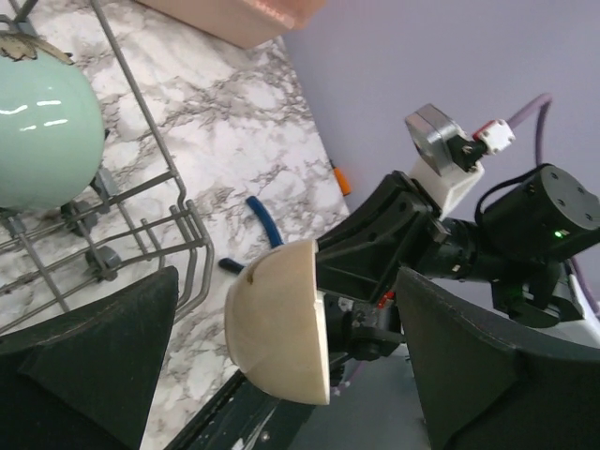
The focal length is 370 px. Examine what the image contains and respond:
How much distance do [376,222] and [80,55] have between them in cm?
35.5

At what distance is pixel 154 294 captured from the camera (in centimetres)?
12.5

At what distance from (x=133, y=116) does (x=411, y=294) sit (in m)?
0.404

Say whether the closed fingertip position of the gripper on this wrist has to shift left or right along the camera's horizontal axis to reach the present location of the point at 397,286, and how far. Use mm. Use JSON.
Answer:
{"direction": "right", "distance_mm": 45}

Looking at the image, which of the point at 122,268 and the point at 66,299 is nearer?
the point at 66,299

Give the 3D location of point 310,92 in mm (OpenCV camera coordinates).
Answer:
(16, -286, 764)

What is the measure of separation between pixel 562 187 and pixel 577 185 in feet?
0.076

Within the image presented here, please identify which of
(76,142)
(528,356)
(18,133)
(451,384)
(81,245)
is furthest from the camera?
(81,245)

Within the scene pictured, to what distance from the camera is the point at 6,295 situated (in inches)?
11.54

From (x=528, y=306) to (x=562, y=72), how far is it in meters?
0.444

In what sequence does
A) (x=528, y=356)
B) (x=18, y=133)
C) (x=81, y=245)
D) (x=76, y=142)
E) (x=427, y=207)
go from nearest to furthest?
1. (x=528, y=356)
2. (x=18, y=133)
3. (x=76, y=142)
4. (x=427, y=207)
5. (x=81, y=245)

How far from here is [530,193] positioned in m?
0.273

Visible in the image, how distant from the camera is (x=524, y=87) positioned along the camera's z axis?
23.52 inches

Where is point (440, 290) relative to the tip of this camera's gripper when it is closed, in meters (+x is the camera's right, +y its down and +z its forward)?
(0.050, 0.000, -0.034)

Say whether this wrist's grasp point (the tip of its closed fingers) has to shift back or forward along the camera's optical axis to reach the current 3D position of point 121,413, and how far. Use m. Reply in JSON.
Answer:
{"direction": "back", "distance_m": 0.046}

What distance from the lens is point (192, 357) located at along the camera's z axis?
1.369 ft

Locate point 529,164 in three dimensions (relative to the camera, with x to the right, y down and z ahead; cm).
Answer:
(39.7, -11.4, 64.0)

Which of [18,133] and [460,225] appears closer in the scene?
[18,133]

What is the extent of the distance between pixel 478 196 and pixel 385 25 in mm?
357

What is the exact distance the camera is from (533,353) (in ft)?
0.209

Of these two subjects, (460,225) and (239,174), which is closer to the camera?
(460,225)

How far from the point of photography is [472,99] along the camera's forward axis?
641mm

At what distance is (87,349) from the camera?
3.43 inches

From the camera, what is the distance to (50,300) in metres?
0.317

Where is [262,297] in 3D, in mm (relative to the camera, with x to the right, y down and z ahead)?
(-25, 42, 227)

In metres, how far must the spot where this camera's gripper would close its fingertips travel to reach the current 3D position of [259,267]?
0.096

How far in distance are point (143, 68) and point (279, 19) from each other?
20.0 cm
